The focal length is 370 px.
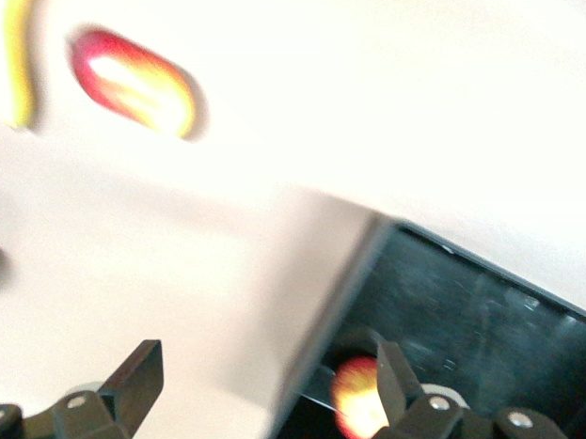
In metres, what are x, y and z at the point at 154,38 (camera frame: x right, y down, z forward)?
(-0.133, -0.175, 0.350)

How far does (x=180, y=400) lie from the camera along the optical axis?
1.384ft

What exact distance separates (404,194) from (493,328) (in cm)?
17.0

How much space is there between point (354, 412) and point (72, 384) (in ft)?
1.093

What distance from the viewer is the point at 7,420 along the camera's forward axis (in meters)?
0.094

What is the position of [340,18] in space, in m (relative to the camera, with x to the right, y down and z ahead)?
(0.044, -0.185, 0.334)

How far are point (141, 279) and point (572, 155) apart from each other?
1.480 feet

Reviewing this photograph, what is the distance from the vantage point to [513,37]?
1.073 feet

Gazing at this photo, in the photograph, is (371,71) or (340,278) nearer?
(371,71)

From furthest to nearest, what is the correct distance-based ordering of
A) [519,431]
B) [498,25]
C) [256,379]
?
1. [256,379]
2. [498,25]
3. [519,431]

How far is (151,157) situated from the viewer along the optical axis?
37.2 cm

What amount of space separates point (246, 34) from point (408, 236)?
0.820ft

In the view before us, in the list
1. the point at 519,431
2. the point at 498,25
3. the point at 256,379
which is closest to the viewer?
the point at 519,431

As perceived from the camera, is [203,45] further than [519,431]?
Yes

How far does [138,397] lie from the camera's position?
0.416 feet

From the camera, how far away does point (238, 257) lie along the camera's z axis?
38.4 centimetres

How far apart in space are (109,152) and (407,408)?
1.209ft

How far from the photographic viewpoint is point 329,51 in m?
0.340

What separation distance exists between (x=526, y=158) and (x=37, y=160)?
49.4cm

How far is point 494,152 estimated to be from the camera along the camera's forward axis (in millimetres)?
346

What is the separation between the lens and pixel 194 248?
38.6 centimetres

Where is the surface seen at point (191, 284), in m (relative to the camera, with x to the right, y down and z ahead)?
(-0.110, 0.070, 0.394)

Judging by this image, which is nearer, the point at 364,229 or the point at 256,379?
the point at 364,229
